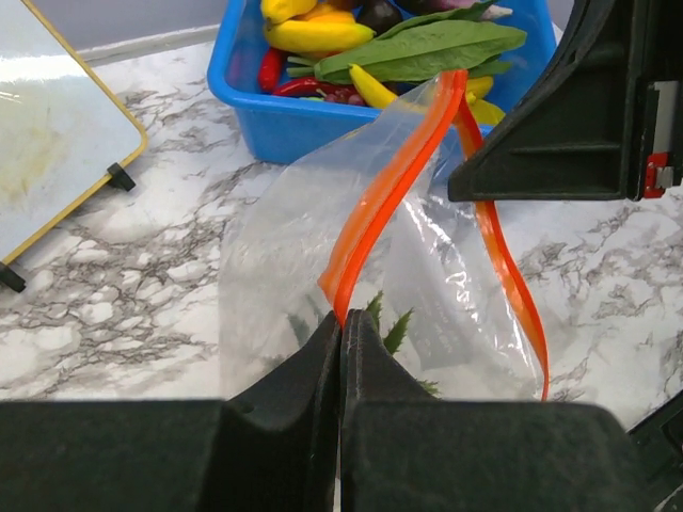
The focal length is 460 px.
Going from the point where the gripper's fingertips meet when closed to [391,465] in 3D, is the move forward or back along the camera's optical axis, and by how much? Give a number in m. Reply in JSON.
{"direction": "back", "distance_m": 0.118}

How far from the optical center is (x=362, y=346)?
0.11m

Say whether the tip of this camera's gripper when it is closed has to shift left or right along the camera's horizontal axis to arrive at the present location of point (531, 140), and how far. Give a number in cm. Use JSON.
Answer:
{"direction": "right", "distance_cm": 8.7}

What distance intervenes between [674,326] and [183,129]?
646 millimetres

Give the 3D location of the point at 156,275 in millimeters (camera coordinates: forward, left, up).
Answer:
(493, 192, -21)

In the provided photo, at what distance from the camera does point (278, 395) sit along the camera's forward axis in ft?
0.26

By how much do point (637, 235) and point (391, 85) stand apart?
380 mm

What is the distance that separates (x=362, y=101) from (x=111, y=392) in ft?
1.38

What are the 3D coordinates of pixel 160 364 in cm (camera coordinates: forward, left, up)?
(45.0, 17.2, -10.4)

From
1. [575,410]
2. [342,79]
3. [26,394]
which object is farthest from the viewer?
[342,79]

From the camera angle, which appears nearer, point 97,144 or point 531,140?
point 531,140

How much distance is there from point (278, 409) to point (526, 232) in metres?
0.55

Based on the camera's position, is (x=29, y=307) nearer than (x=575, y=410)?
No

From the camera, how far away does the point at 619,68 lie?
187 millimetres

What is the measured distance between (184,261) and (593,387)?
461mm

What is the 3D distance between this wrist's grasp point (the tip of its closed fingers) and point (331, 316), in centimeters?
1.7

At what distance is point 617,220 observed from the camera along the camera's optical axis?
1.945ft

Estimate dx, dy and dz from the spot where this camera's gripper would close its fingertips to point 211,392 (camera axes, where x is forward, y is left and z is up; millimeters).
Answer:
(293, 124, -108)

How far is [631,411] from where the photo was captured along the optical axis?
18.49 inches

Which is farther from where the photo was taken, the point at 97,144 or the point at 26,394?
the point at 97,144

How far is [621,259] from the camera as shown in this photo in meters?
0.56

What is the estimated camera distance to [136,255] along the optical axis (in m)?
0.50

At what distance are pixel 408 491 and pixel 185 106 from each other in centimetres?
64.8

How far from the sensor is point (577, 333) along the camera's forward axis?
0.51 meters

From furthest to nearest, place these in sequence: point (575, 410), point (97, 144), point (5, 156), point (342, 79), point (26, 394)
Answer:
point (342, 79) > point (97, 144) > point (5, 156) > point (26, 394) > point (575, 410)

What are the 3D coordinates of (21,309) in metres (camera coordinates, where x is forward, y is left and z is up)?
(0.462, 0.309, -0.052)

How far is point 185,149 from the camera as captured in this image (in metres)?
0.57
